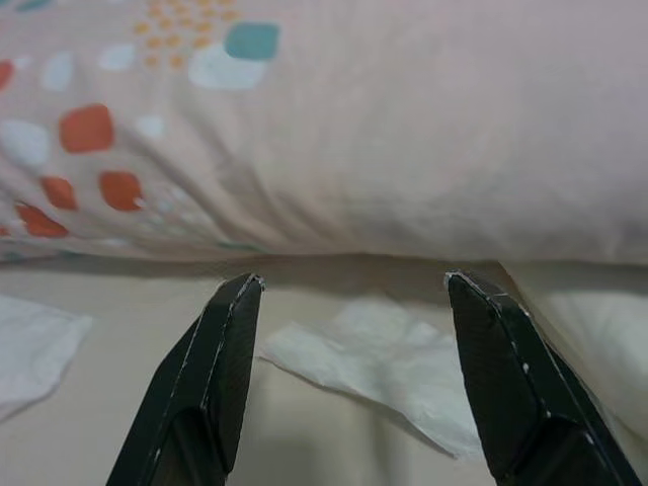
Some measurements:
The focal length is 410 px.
Query: Which one is more in the foreground, pixel x=106, y=72 or pixel x=15, y=347?
Result: pixel x=106, y=72
Query: How far does the camera sit from the crumpled white tissue located at x=391, y=366 (mm)? Digits only.
Result: 207
Query: How far away does pixel x=596, y=450 sit from the point where this was shot (mm)? Digits only.
Result: 61
Query: Work out how far the crumpled white tissue located at x=391, y=366 is from pixel x=44, y=444. Give it in mm. Digits only.
Result: 195
Query: Pixel x=169, y=405 and pixel x=44, y=444: which one is nearer to the camera?
Result: pixel x=169, y=405
